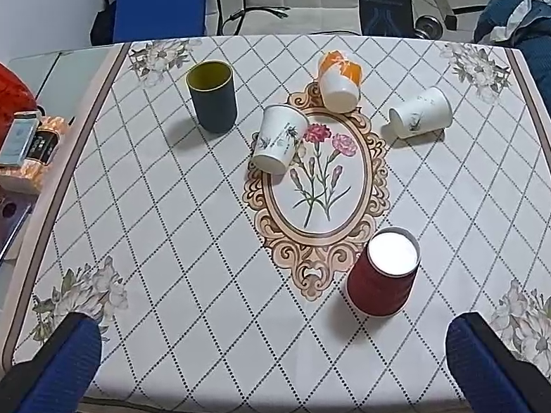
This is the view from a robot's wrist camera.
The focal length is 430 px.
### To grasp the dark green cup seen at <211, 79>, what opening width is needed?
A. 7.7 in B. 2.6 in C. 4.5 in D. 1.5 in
B. 2.6 in

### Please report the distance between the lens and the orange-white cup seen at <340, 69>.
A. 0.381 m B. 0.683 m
B. 0.683 m

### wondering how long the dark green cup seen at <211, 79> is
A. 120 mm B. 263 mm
A. 120 mm

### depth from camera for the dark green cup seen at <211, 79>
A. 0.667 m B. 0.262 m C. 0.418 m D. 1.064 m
A. 0.667 m

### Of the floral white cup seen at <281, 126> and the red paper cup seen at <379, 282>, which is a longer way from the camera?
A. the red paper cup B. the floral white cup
B. the floral white cup

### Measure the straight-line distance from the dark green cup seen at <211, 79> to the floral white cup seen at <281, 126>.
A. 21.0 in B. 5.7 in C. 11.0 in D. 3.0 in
B. 5.7 in

